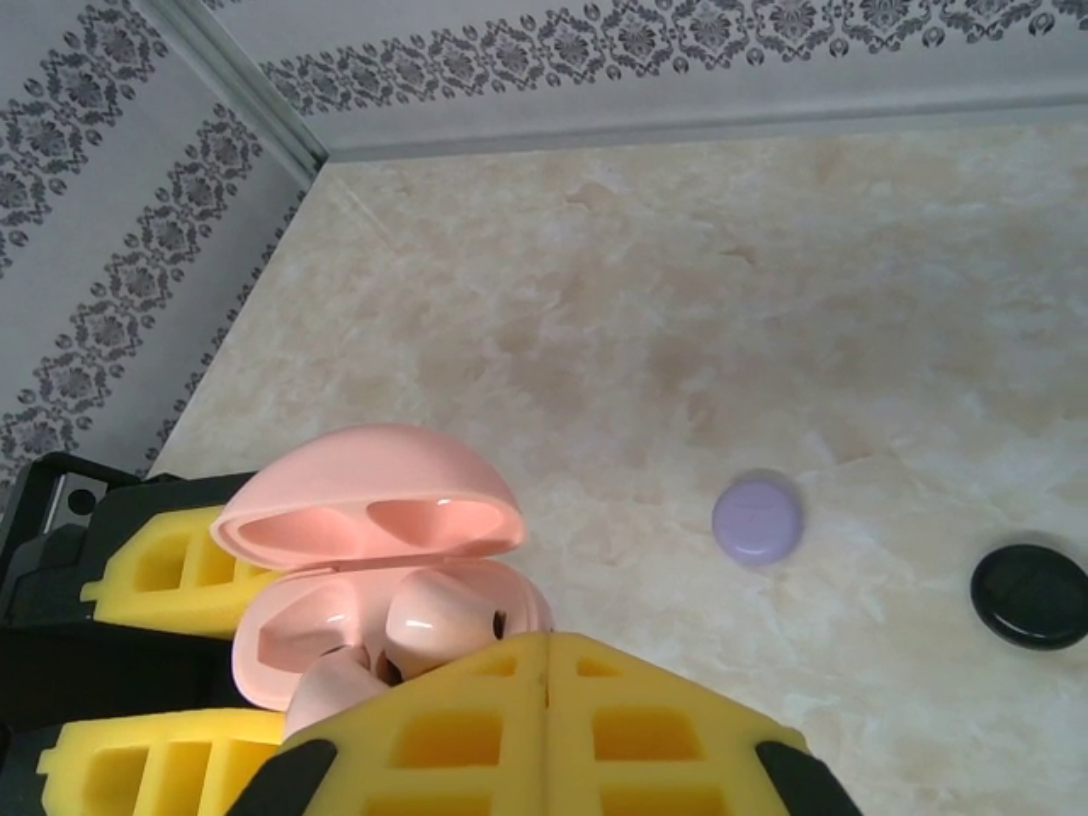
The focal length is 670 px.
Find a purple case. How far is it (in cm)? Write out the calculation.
Pixel: (757, 517)
Edge pixels: (715, 540), (801, 497)
Apparent size = √((801 − 715)² + (540 − 497)²) = 96 px
Real size ≈ 5.4 cm
Depth = focal length × real size ÷ apparent size = 670 × 5.4 ÷ 96 = 37.7 cm
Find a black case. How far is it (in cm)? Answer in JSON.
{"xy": [1031, 595], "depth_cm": 31.0}
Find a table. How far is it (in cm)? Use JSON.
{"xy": [680, 254], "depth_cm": 50.7}
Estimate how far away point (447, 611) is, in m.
0.09
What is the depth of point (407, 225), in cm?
65.8
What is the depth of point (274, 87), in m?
0.74
